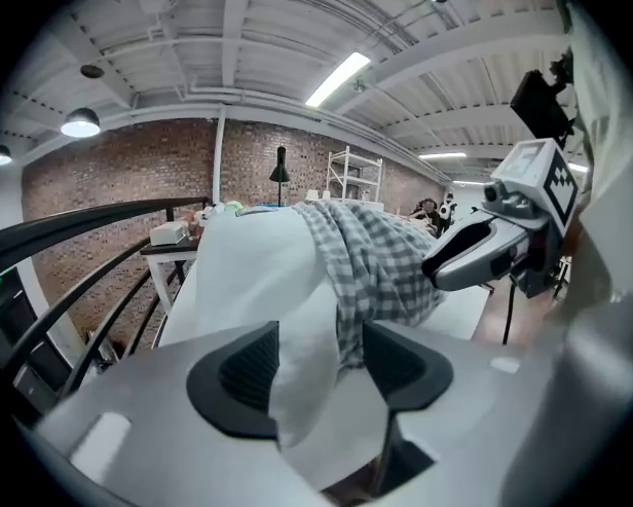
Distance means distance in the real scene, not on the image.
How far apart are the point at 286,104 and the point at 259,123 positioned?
2.024 feet

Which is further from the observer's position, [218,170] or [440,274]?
[218,170]

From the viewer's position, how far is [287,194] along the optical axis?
2900 millimetres

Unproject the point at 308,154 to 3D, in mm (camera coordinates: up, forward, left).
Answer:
(1998, 2811, 168)

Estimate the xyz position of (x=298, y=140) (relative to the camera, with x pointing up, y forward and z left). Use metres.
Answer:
(2.218, 2.623, 0.370)

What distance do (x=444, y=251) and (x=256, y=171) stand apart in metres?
3.059

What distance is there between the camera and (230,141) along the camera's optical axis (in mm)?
2142

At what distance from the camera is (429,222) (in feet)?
7.138

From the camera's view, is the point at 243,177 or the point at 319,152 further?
the point at 319,152

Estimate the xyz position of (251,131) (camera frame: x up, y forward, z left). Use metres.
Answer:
(2.173, 2.219, 1.189)

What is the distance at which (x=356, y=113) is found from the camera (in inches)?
101.00

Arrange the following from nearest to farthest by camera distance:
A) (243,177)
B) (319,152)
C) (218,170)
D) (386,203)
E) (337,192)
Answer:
(218,170) < (243,177) < (319,152) < (337,192) < (386,203)

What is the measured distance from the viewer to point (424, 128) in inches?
81.39

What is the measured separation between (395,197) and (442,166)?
7.821 ft

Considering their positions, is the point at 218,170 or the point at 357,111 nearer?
the point at 218,170

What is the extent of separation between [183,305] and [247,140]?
305.1cm

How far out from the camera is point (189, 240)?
0.704 meters

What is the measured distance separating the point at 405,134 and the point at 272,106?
2.803 metres

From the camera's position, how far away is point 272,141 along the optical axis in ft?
8.018

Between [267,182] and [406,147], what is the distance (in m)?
4.292

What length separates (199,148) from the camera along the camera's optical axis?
1964 millimetres

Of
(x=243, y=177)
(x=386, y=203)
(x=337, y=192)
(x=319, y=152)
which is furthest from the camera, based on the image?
(x=386, y=203)

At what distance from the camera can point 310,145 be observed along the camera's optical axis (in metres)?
2.759
